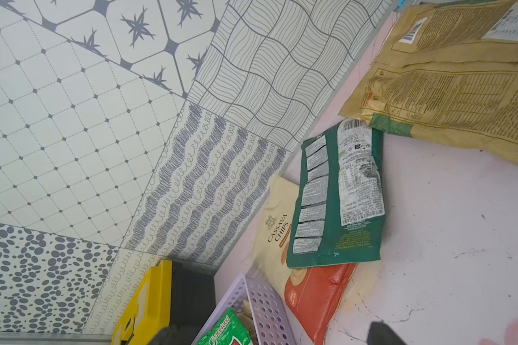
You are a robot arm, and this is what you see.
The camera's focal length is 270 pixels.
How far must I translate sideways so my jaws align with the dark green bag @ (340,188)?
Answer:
113 millimeters right to line up with the dark green bag @ (340,188).
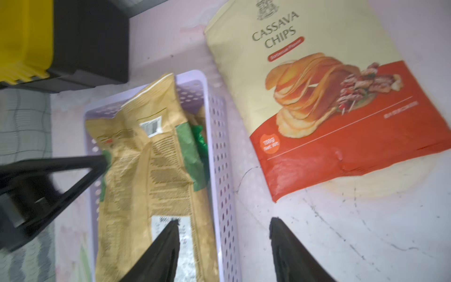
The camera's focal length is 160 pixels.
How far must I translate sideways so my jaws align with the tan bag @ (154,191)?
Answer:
99 millimeters left to line up with the tan bag @ (154,191).
